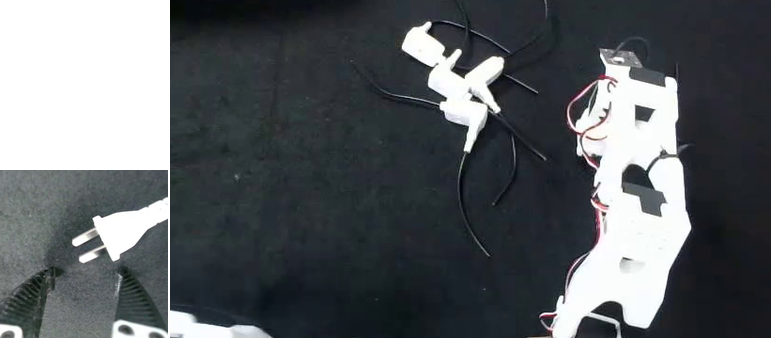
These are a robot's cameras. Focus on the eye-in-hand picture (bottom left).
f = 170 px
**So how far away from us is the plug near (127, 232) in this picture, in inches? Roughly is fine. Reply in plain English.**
Seen from the camera, the plug near (127, 232) lies at a depth of 4 inches.

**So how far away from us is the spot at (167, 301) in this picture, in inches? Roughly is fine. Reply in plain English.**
Seen from the camera, the spot at (167, 301) lies at a depth of 6 inches.

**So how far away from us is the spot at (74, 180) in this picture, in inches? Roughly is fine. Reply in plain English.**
Seen from the camera, the spot at (74, 180) lies at a depth of 3 inches.

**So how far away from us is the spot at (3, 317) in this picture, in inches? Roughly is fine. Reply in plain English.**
Seen from the camera, the spot at (3, 317) lies at a depth of 3 inches.

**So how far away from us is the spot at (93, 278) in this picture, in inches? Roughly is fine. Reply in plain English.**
Seen from the camera, the spot at (93, 278) lies at a depth of 5 inches.

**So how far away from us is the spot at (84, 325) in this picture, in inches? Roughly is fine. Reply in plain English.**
Seen from the camera, the spot at (84, 325) lies at a depth of 6 inches.

